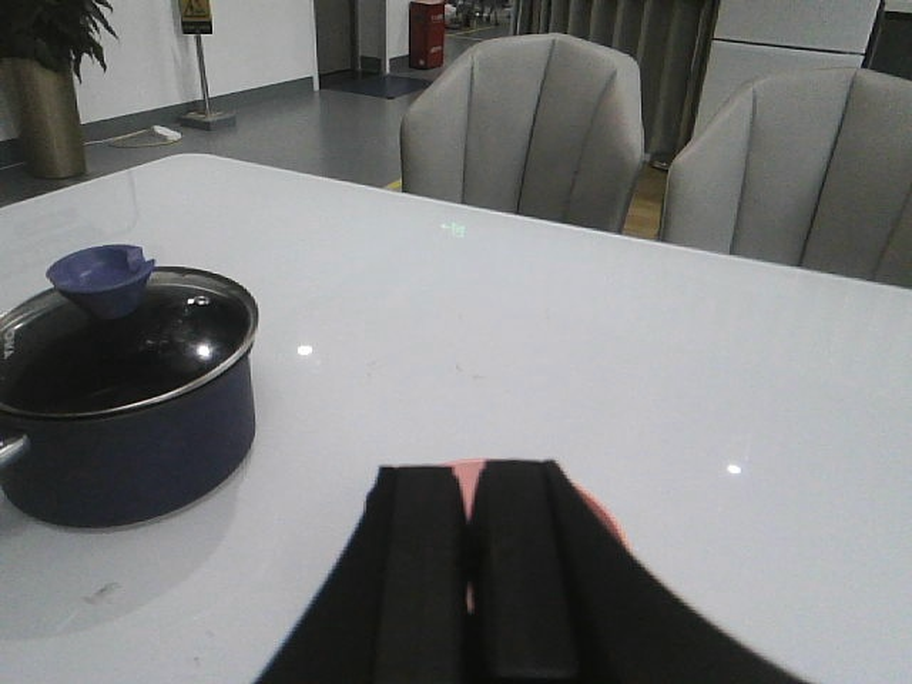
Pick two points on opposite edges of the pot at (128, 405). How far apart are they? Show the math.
Real span ≈ 16.7 cm
Opposite edges: (128, 245), (128, 522)
Span in the image = 522 - 245 = 277 px
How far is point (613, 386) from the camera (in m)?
0.569
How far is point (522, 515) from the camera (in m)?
0.099
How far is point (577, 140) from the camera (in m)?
1.239
